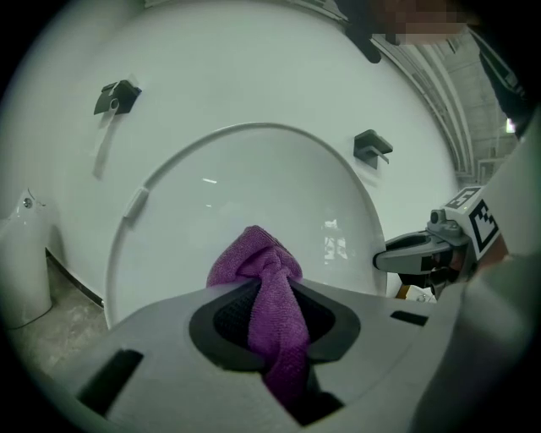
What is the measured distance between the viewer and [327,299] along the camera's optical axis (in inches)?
2.62

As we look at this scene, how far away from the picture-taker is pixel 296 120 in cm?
39.6

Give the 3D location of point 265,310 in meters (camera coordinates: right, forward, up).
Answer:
(-0.003, 0.081, -0.069)

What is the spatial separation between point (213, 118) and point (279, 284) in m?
0.494

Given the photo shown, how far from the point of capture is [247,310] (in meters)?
0.080

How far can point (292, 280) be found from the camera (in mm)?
99

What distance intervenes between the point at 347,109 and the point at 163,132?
76.1cm

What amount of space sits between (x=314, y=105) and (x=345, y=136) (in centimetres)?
18.0

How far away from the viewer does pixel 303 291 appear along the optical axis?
0.082 meters

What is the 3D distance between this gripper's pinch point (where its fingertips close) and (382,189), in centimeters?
70.6

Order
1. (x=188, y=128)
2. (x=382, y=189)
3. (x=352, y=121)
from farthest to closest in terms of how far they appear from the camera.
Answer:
(x=382, y=189) → (x=352, y=121) → (x=188, y=128)

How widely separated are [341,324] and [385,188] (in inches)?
29.50

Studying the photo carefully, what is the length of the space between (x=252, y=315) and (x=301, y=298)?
4.0 cm

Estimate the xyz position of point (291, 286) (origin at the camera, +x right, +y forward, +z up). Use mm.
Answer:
(16, 91, -54)

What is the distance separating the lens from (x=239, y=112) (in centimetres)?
35.7

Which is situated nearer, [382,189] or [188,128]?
[188,128]

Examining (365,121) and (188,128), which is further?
(365,121)

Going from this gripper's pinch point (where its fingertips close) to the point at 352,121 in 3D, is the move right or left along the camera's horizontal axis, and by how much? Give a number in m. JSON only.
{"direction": "right", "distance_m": 0.370}

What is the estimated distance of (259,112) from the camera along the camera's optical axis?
37.1cm

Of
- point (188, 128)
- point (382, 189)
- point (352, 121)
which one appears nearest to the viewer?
point (188, 128)

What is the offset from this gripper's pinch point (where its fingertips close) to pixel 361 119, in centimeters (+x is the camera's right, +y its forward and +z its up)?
(43.4, 34.2, 52.2)

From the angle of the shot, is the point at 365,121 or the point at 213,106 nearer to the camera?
the point at 213,106

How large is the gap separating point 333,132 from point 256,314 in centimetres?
60.0

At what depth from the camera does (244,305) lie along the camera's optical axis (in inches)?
3.04

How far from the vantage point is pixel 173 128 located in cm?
32.0

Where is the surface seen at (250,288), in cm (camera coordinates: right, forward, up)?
(-1.4, 8.7, -5.4)
